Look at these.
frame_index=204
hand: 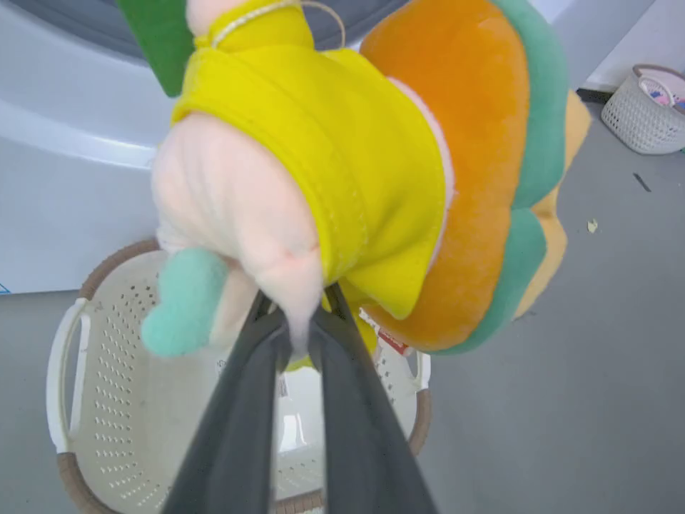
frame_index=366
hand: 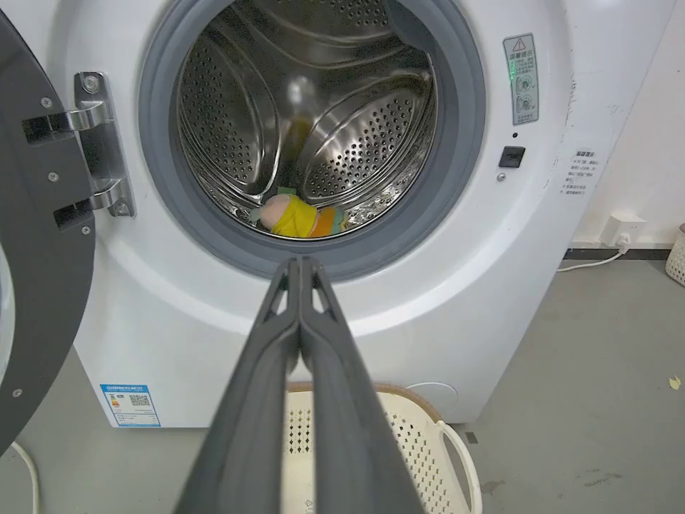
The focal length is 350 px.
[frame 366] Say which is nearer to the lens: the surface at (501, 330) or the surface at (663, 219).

the surface at (501, 330)

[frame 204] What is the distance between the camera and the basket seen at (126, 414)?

approximately 34.6 centimetres

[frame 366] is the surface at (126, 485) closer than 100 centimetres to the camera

yep

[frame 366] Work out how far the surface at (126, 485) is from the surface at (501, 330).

approximately 59.1 centimetres

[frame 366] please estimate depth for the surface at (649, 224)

approximately 114.0 centimetres

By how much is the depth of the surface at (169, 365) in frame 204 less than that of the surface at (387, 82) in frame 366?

27.5 centimetres

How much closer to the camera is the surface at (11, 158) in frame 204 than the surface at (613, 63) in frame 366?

10.1 centimetres

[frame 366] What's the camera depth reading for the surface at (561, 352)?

approximately 82.8 centimetres

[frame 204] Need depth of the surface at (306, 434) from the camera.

approximately 40.7 centimetres

